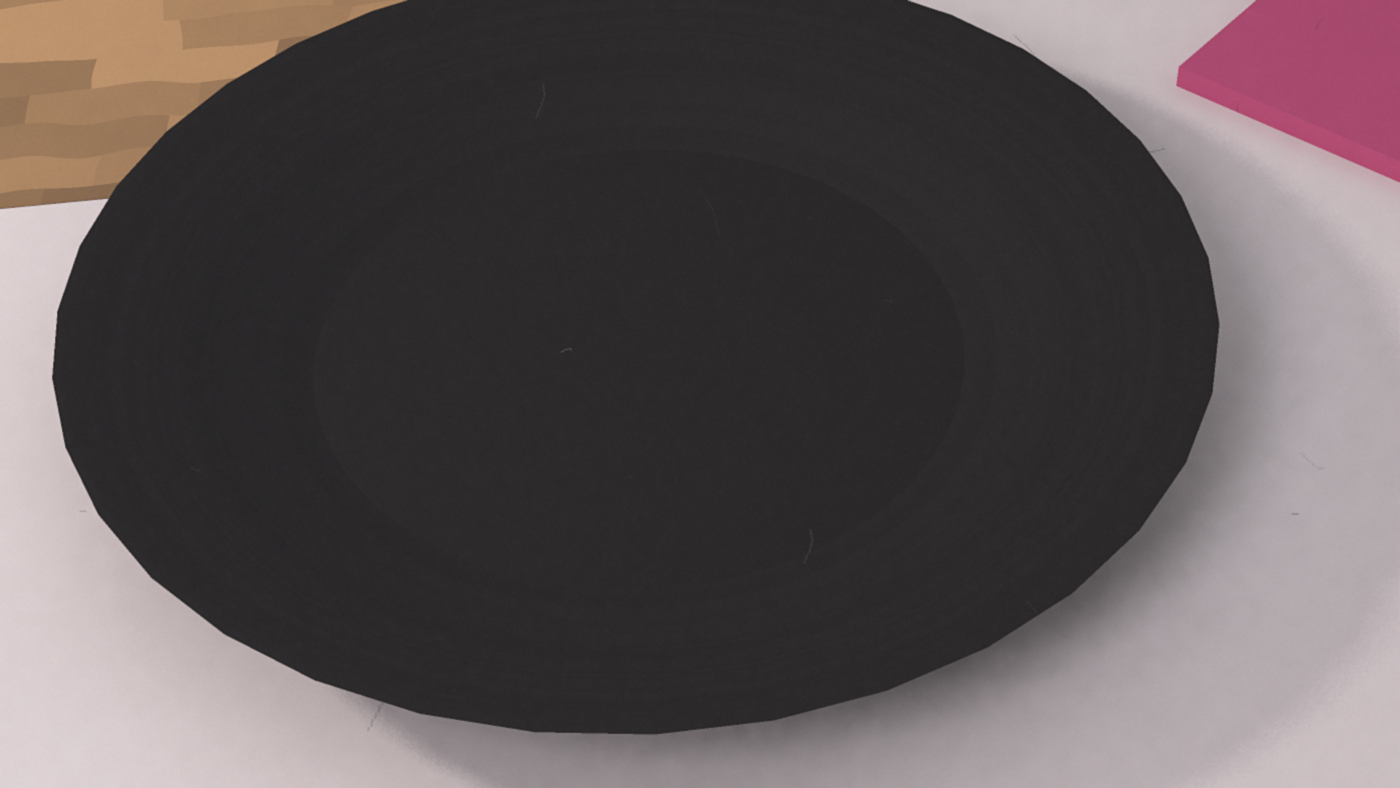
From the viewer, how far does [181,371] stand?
586 millimetres

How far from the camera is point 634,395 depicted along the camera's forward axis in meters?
0.591

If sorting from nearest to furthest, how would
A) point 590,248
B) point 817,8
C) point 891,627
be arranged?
point 891,627 < point 590,248 < point 817,8

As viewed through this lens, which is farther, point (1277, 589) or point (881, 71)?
point (881, 71)

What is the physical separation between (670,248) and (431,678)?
162 mm

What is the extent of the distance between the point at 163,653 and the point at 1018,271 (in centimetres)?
22.3

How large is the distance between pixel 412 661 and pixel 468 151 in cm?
18.5

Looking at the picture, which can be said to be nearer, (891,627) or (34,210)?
(891,627)

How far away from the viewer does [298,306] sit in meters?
0.614

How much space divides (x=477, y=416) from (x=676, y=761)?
0.360 ft

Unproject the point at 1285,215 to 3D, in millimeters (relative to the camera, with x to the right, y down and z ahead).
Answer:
(149, -46, 642)

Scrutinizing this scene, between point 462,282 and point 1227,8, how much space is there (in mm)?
239

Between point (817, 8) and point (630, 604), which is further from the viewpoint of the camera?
point (817, 8)

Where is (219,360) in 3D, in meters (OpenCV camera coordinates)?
(-0.113, -0.008, 0.594)

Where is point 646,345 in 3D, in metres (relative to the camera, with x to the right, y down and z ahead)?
(-0.013, -0.012, 0.604)

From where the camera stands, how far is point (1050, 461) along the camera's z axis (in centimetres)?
56.0

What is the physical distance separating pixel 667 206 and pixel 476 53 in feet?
0.239

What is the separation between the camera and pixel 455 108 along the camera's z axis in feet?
2.174

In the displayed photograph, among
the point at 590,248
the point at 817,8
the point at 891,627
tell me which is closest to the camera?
the point at 891,627

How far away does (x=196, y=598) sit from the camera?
52.0 centimetres

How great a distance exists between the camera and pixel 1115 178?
0.619 metres

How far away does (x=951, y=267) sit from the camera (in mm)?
621

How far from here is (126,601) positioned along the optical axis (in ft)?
1.814
